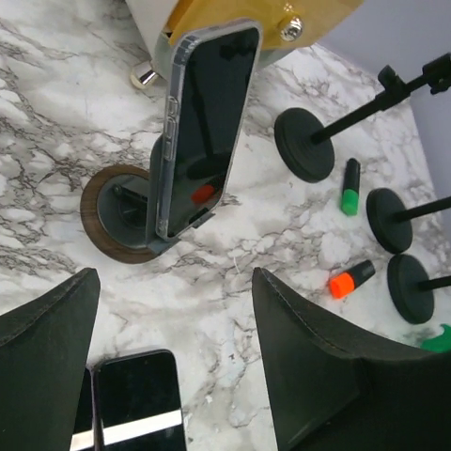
How close are the fingertips to the small stand at x=116, y=224, distance-wise? I need it in centimetres. A rough figure will do.
Looks like 18 cm.
